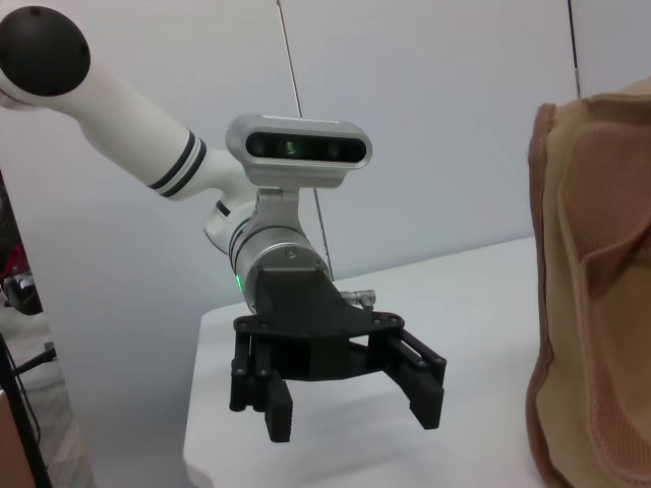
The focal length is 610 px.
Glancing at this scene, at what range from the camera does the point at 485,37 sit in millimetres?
868

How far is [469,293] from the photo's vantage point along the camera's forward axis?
71.6 centimetres

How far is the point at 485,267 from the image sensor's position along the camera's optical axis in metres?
0.800

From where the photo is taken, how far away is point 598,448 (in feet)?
0.920

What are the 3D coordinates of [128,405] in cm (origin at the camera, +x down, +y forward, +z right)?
(22.7, 88.0, -28.8)

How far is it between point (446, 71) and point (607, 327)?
645mm

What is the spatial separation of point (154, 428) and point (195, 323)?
167mm

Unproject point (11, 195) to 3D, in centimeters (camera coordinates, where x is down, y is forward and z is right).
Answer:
(-6.5, 80.9, -41.7)

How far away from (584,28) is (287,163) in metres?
0.662

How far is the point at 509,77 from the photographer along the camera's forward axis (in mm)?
884

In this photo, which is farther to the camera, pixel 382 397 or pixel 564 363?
pixel 382 397

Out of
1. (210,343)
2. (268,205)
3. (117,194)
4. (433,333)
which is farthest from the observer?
(117,194)

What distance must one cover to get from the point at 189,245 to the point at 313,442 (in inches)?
18.05

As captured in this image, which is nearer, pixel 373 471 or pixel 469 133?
pixel 373 471

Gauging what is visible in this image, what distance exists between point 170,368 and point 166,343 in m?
0.038

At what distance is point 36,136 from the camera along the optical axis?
0.796 metres

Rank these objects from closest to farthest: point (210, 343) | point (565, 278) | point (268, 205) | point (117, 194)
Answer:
point (565, 278)
point (268, 205)
point (210, 343)
point (117, 194)

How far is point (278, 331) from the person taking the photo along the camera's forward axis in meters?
0.333

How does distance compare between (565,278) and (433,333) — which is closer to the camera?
(565,278)

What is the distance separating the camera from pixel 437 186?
89.2 centimetres

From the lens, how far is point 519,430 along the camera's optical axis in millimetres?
424

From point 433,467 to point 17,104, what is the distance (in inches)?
14.99

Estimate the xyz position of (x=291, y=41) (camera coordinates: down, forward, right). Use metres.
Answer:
(-0.272, 0.822, -0.054)
